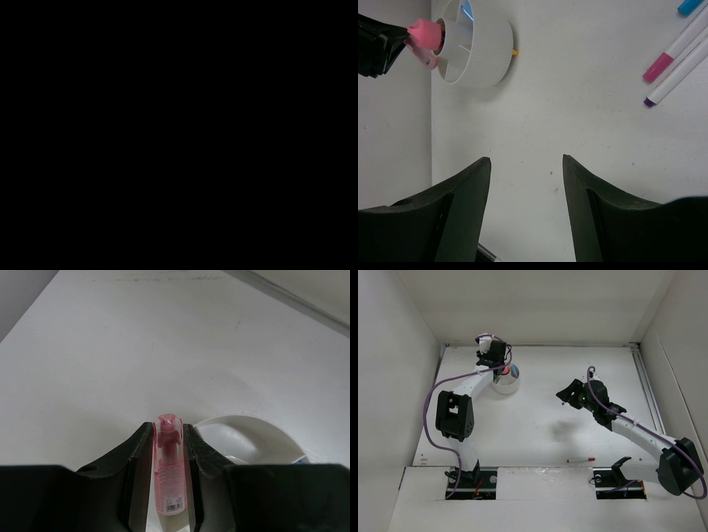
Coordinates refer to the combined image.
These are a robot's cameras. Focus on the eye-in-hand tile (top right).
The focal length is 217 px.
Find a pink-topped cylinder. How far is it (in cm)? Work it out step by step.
Position in the image: (425, 30)
Edges: (420, 47), (427, 20)
Size in pixels = sqrt((427 - 420)**2 + (47 - 20)**2) = 28 px
Real size ~ 4.2 cm
Distance = focal length * real size / size in pixels = 217 * 4.2 / 28 = 32.6 cm
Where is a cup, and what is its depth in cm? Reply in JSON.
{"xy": [487, 54], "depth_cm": 34.5}
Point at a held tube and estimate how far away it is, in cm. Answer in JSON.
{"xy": [427, 58], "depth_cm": 37.2}
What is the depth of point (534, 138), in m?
0.366
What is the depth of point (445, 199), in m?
0.077
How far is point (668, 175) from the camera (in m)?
0.224
